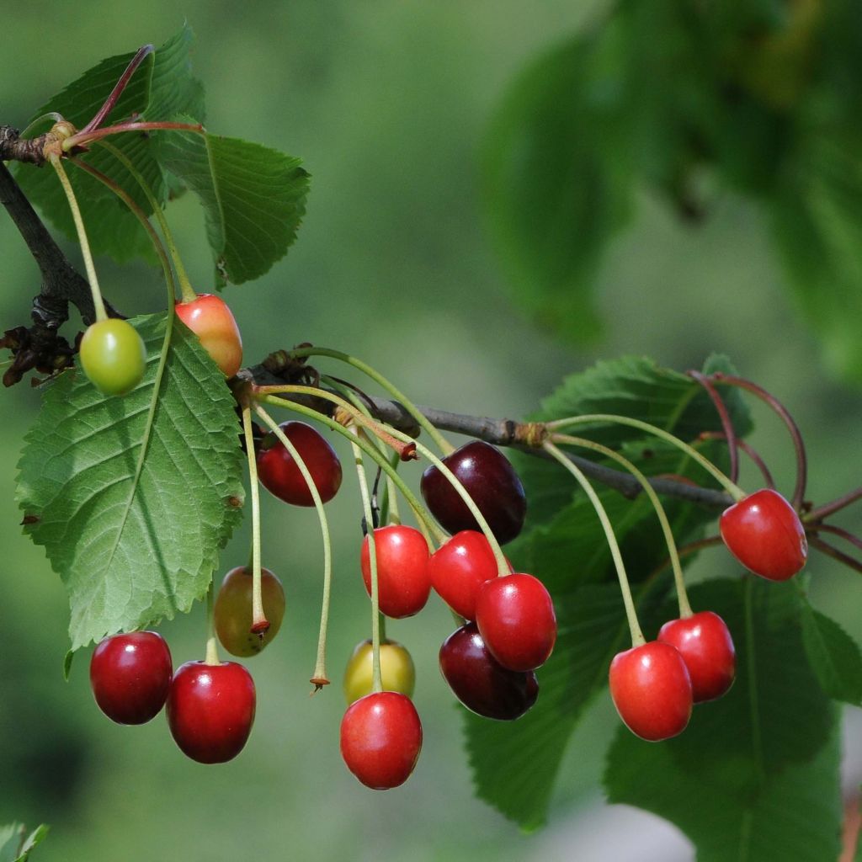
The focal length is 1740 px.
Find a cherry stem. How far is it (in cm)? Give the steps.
Position in the image: (327, 544)
Opposite edges: (257, 404), (327, 681)
Apparent span = sqrt((327 - 257)**2 + (681 - 404)**2) = 286 px
Real span ~ 4.4 cm
Distance = focal length * real span / apparent span = 1740 * 4.4 / 286 = 26.8 cm
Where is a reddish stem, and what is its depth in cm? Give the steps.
Position in the image: (118, 88)
Opposite edges: (79, 134), (149, 45)
Apparent span = sqrt((149 - 79)**2 + (134 - 45)**2) = 113 px
Real span ~ 1.8 cm
Distance = focal length * real span / apparent span = 1740 * 1.8 / 113 = 27.7 cm
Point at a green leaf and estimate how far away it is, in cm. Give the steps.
Position in the image: (121, 510)
Opposite edges: (96, 640), (166, 316)
Apparent span = sqrt((166 - 96)**2 + (640 - 316)**2) = 331 px
Real span ~ 5.1 cm
Distance = focal length * real span / apparent span = 1740 * 5.1 / 331 = 26.8 cm
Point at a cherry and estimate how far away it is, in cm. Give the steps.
Position in the image: (480, 487)
Opposite edges: (426, 469), (526, 513)
Apparent span = sqrt((526 - 426)**2 + (513 - 469)**2) = 109 px
Real span ~ 1.7 cm
Distance = focal length * real span / apparent span = 1740 * 1.7 / 109 = 27.1 cm
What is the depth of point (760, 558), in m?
0.290
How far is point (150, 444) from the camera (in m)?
0.273
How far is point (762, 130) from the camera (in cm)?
28.4
